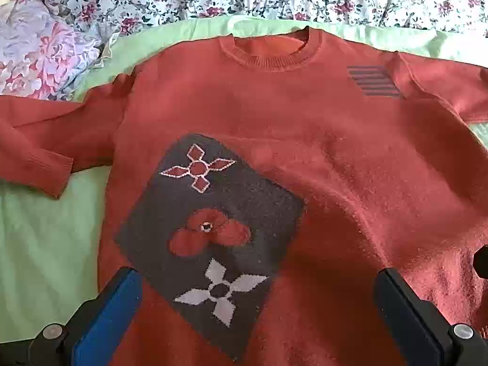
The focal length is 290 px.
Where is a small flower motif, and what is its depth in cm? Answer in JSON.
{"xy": [207, 226], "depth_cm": 25.4}
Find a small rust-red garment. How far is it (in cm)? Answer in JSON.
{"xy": [278, 170], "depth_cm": 29.5}
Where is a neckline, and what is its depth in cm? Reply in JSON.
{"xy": [288, 61], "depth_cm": 44.3}
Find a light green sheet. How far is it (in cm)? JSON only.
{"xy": [36, 269], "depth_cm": 21.7}
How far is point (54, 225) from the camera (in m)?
0.252
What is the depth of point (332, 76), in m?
0.428
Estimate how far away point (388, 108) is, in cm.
38.2
